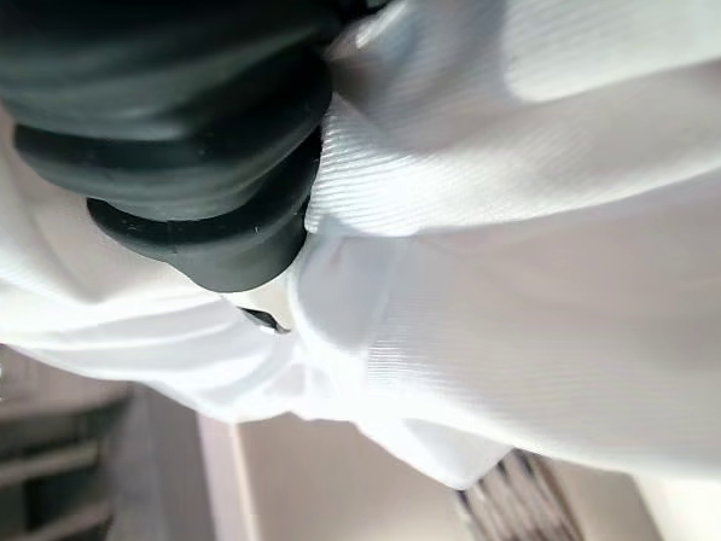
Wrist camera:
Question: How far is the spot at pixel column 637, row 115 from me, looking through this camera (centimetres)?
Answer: The camera is 6.3cm from the spot at pixel column 637, row 115.

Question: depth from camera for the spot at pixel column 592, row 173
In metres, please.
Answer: 0.065m, roughly.

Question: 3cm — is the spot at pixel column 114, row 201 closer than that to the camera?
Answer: No

